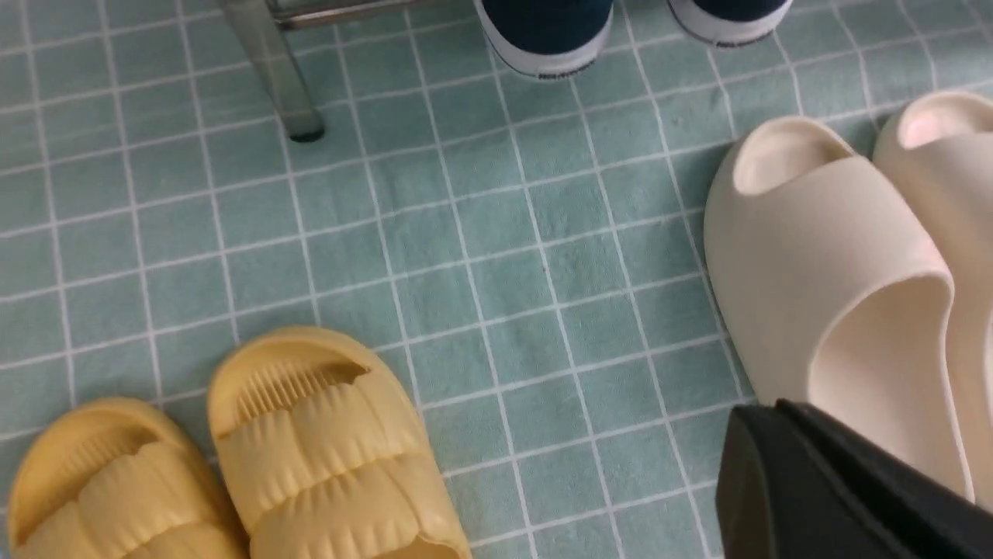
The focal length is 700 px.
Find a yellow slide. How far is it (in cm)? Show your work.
Position in the image: (332, 476)
Edges: (231, 495), (423, 427)
Size in pixels = √((423 - 231)² + (495 - 427)²) = 204 px
Actual size ≈ 10.2 cm
Depth = focal length · actual size / size in pixels = 700 · 10.2 / 204 = 35.0 cm
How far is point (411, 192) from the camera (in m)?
0.444
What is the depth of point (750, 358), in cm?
40.6
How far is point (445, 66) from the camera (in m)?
0.467
